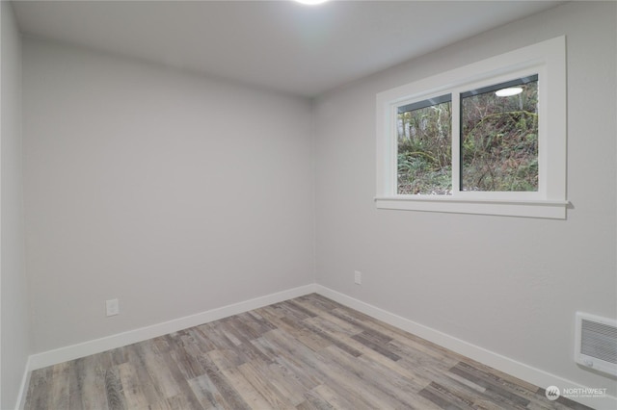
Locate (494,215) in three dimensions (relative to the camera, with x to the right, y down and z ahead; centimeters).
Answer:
(133, 7, 218)

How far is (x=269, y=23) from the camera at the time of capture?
2043 millimetres

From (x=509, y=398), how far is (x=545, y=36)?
226cm

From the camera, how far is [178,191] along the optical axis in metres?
2.80

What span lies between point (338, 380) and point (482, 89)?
2375 mm

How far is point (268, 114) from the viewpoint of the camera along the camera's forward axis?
11.1 feet

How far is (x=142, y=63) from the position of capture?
2598 mm

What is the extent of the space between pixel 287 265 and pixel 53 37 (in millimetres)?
2861

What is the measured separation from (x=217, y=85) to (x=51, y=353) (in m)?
2.61

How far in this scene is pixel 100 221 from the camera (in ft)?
8.00

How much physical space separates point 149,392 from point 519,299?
252 cm

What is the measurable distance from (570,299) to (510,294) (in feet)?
1.05

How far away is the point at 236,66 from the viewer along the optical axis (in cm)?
274

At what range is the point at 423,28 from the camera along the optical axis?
2117 mm

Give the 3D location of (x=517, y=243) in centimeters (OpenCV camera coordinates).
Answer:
(142, 27, 207)

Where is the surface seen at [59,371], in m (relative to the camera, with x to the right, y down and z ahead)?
(-1.78, 1.19, 2.17)

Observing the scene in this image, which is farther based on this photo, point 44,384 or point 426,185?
point 426,185

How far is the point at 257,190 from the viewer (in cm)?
334

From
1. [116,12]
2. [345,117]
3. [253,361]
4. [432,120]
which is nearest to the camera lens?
[116,12]

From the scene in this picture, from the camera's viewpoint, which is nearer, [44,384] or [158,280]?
[44,384]

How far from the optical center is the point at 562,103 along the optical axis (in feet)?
6.08

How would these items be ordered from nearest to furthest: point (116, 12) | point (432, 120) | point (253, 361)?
point (116, 12)
point (253, 361)
point (432, 120)

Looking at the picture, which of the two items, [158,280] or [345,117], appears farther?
[345,117]
